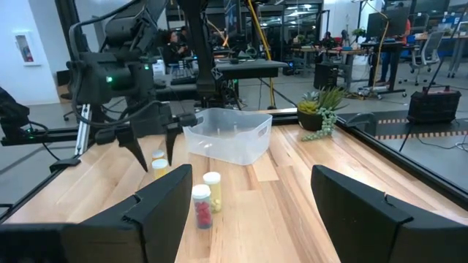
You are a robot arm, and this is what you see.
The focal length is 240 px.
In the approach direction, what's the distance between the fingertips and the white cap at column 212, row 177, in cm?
22.9 cm.
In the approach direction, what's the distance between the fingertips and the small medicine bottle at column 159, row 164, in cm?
27.8 cm.
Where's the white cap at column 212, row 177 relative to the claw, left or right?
Left.
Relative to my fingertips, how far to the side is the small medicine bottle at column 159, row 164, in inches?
5.5 in left.
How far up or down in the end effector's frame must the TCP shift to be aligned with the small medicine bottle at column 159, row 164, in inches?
5.7 in down.
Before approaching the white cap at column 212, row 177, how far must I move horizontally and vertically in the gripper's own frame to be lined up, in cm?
4.2 cm left, 14.0 cm down.
